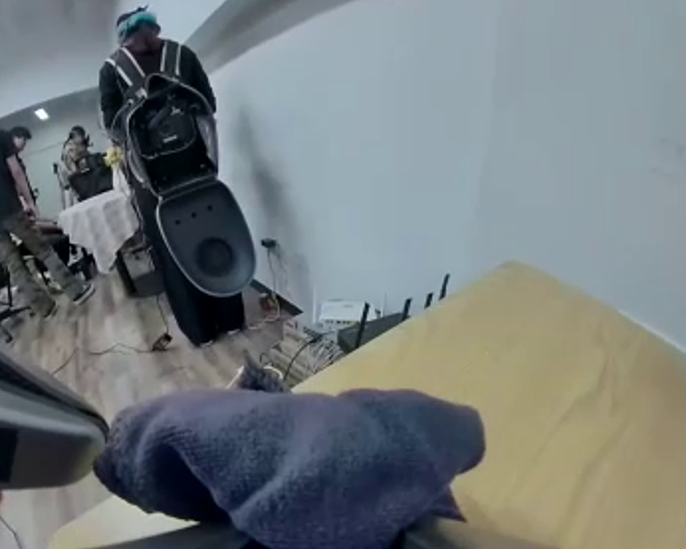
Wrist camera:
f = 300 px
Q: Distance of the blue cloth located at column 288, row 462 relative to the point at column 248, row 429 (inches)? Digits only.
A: 0.6
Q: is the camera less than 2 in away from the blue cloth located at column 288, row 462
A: Nope.
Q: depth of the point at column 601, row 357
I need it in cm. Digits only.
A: 24.5
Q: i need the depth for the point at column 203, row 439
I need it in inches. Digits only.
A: 2.8
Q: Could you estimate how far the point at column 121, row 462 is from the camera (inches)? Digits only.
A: 2.9
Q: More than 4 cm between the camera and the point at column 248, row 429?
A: Yep.
